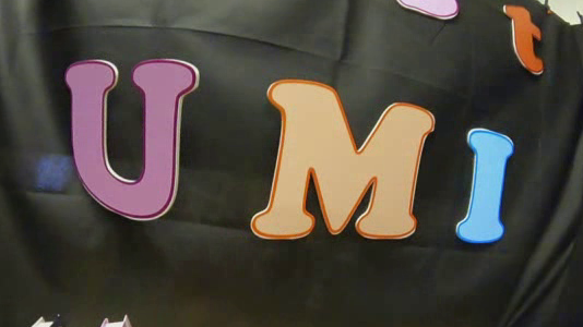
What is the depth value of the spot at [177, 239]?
About 55.4 cm.
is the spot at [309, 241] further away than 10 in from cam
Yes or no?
Yes
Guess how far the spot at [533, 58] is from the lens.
Roughly 70.1 cm.
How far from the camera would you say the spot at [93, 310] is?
Somewhere near 52.7 cm.
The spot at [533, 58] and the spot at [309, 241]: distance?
roughly 76.4 cm
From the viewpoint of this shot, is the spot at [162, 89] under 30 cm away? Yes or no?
No
